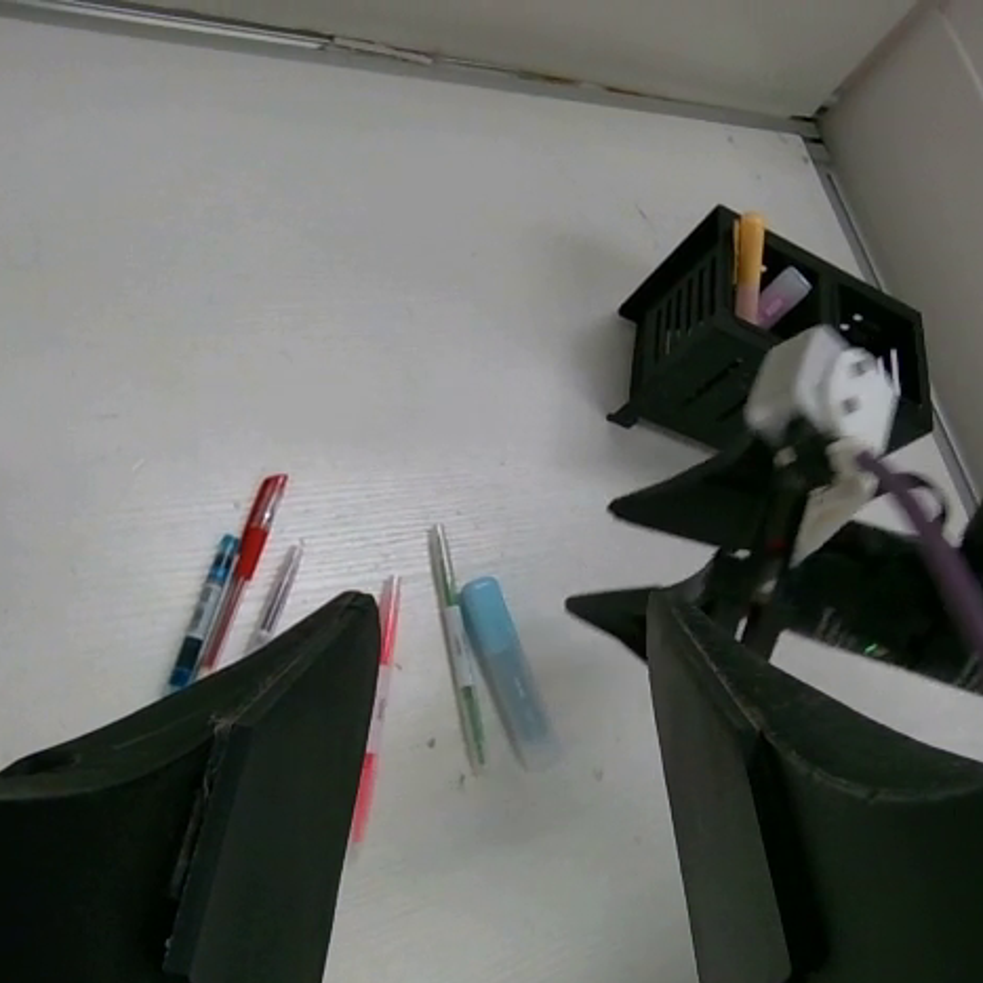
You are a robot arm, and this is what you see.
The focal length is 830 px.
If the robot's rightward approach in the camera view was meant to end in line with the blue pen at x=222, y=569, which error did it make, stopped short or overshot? overshot
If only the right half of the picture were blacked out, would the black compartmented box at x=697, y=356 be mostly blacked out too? yes
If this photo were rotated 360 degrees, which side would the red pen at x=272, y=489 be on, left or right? left
